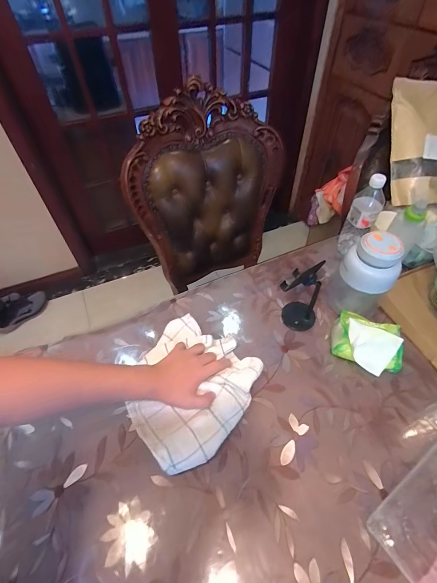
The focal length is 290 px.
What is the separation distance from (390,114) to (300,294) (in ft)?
1.714

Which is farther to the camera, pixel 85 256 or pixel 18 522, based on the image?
pixel 85 256

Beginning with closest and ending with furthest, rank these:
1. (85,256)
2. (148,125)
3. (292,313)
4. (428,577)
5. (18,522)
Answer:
(428,577), (18,522), (292,313), (148,125), (85,256)

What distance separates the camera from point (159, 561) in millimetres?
435

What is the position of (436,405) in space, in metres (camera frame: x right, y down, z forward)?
(0.415, 0.217, 0.557)

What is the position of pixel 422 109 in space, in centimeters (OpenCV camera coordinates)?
(51.7, -46.1, 74.3)

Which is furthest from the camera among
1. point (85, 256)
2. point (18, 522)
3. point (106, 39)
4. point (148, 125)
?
point (85, 256)

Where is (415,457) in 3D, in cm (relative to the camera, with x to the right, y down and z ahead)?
(34.5, 29.0, 51.2)

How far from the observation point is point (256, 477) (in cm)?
49.8

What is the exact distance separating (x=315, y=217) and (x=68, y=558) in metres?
1.549

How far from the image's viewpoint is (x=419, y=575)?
1.356 ft

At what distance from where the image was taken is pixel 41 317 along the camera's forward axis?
1.717 m

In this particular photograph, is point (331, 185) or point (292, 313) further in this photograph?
point (331, 185)

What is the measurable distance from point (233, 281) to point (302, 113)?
1404 mm

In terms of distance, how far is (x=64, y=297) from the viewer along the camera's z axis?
180.5 cm

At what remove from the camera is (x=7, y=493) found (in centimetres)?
49.3

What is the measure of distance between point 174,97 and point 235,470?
881 millimetres

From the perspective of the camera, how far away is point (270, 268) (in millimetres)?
813

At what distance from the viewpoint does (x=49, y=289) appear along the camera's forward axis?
72.21 inches

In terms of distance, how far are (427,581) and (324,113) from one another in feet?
6.031

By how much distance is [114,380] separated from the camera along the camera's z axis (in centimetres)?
48.7

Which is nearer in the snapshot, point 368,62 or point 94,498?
point 94,498

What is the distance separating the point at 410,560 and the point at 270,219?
2034 millimetres
